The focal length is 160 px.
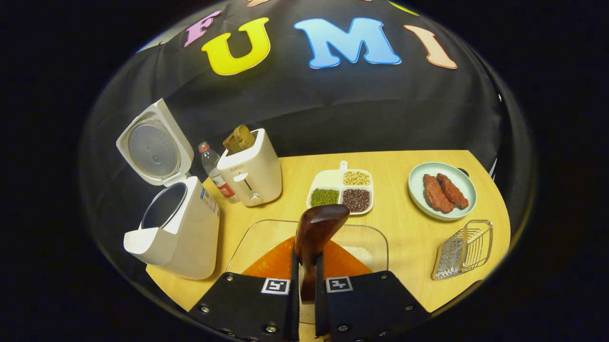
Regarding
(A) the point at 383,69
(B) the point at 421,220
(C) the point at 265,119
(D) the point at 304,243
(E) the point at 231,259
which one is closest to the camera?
(D) the point at 304,243

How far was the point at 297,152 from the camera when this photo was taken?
2.037 feet

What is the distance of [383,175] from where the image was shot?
1.220 ft

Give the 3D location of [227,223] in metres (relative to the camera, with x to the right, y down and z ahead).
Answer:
(-0.224, 0.160, 0.376)

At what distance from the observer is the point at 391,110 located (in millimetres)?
438

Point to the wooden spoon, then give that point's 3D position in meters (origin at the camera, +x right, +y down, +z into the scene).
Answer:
(316, 232), at (0.006, 0.035, 0.075)

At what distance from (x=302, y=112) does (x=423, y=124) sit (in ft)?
1.56

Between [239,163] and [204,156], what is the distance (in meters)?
0.12

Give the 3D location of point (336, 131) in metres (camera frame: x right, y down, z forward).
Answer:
(0.114, -0.181, 0.535)

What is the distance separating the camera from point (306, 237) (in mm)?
79

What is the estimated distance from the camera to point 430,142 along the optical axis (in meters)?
0.46

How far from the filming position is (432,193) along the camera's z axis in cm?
25.2

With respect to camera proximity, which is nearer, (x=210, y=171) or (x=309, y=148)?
(x=210, y=171)

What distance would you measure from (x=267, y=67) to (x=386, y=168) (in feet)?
1.80

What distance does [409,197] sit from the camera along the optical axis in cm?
28.9

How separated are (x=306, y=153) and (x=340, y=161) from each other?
18.5 cm

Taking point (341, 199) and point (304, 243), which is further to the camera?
point (341, 199)

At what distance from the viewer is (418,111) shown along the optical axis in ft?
1.32
